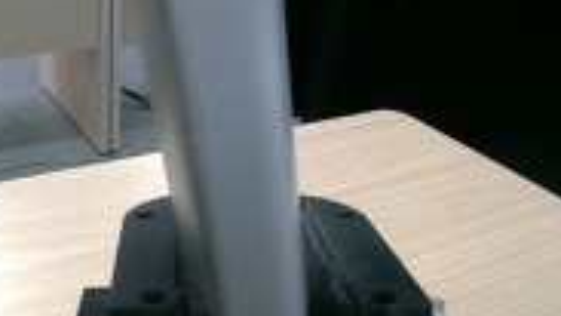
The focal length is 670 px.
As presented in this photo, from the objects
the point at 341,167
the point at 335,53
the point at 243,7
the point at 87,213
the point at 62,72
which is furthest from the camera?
the point at 62,72

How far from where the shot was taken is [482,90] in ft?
4.742

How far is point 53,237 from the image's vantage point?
0.467 m

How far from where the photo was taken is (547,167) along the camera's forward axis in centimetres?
136.0

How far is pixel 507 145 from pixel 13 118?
147.2cm

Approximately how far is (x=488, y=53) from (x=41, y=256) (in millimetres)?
1171

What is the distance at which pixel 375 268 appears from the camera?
0.086 metres

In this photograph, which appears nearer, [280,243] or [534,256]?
[280,243]

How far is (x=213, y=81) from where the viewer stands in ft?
0.207

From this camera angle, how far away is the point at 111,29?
1737 millimetres

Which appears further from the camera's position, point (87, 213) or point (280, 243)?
point (87, 213)

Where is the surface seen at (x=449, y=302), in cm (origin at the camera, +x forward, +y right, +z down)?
(46.8, 11.3, 9.9)

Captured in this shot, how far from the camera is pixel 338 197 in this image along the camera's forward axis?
0.579m

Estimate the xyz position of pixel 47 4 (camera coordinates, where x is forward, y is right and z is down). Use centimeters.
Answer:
(162.5, -58.4, -38.5)

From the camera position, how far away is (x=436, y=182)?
626mm

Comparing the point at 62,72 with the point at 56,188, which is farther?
the point at 62,72

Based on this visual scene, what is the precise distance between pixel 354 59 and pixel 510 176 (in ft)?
3.411

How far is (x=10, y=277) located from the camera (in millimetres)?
420

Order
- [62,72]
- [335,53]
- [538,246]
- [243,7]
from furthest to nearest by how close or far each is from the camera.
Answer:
[62,72] > [335,53] > [538,246] > [243,7]

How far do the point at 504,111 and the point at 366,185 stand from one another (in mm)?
899

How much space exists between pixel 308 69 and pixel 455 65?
369mm

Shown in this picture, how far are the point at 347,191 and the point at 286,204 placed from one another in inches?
20.54

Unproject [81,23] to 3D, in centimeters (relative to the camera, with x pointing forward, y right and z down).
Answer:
(170.4, -52.1, -35.3)
